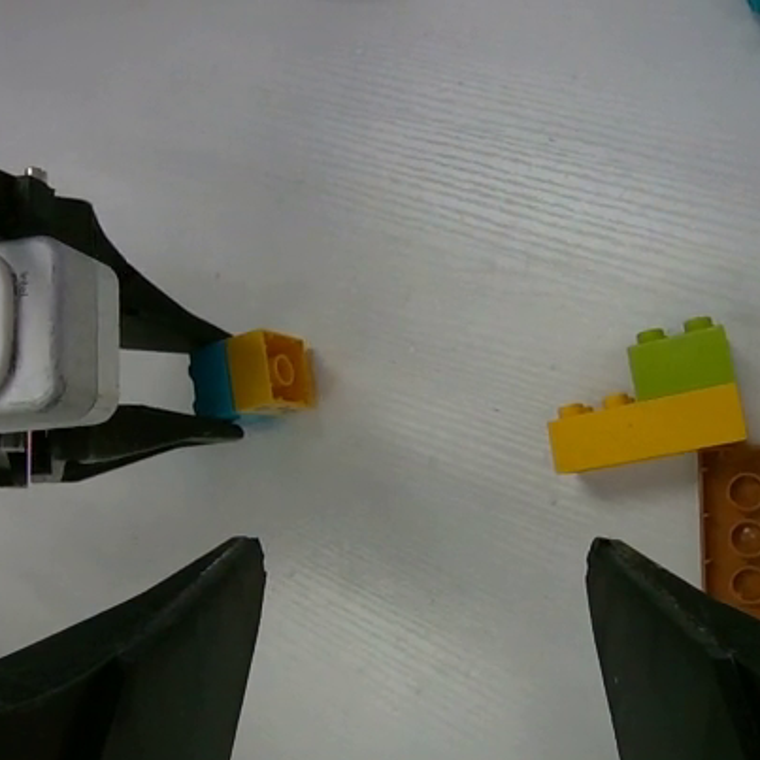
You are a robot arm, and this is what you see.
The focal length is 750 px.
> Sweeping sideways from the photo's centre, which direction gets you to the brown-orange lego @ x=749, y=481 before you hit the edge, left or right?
right
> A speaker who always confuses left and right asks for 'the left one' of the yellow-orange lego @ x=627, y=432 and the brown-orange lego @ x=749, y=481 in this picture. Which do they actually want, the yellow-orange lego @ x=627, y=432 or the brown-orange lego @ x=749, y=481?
the brown-orange lego
